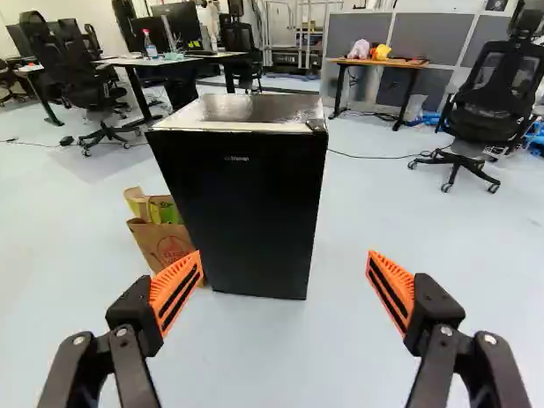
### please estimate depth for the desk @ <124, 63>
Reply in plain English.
In this image, the depth of the desk @ <124, 63> is roughly 1.95 m.

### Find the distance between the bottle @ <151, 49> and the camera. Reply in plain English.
Looking through the camera, the bottle @ <151, 49> is about 2.16 m away.

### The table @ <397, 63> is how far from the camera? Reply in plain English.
Along the camera's viewing axis, the table @ <397, 63> is 2.28 m out.

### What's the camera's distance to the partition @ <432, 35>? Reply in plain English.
The estimated depth of the partition @ <432, 35> from the camera is 2.28 m.

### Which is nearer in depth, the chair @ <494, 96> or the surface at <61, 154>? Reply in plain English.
Of the chair @ <494, 96> and the surface at <61, 154>, the one in front from the camera's view is the chair @ <494, 96>.

